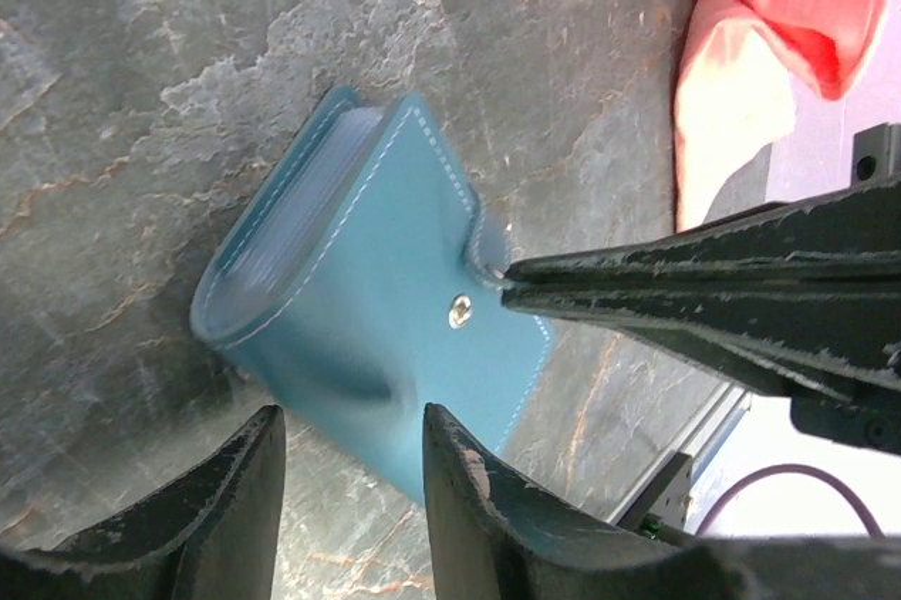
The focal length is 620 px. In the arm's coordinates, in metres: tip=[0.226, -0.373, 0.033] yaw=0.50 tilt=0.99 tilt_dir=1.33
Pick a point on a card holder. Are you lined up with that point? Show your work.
Card holder: pixel (374, 320)
Going straight down, the gripper lands at: (351, 419)
Offset right in the picture ≈ 0.002 m
Offset up in the picture ≈ 0.025 m
Picture right, in the arm's axes = (cos(yaw), sin(yaw)) = (cos(0.50), sin(0.50)) = (0.878, 0.479)
Picture up, in the arm's axes = (-sin(yaw), cos(yaw)) = (-0.479, 0.878)
Move = offset right × picture right + offset up × picture up = 0.002 × (0.878, 0.479) + 0.025 × (-0.479, 0.878) = (-0.010, 0.023) m
Goal = tip + move = (0.226, -0.373) + (-0.010, 0.023) = (0.216, -0.350) m
Distance to move = √((-0.010)² + 0.023²) = 0.025 m
Lined up (within 0.02 m)? 0.025 ≥ 0.02, so no
